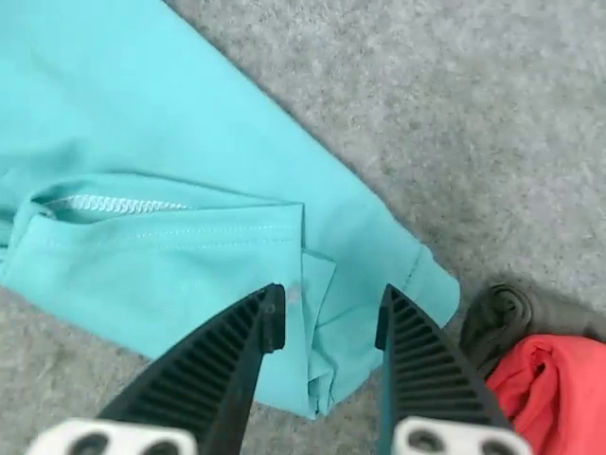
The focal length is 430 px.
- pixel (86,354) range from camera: 19.2 centimetres
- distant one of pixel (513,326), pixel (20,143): pixel (513,326)
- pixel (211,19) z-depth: 20.1 centimetres
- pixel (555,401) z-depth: 18.3 centimetres
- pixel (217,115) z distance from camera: 20.1 centimetres
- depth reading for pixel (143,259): 18.0 centimetres
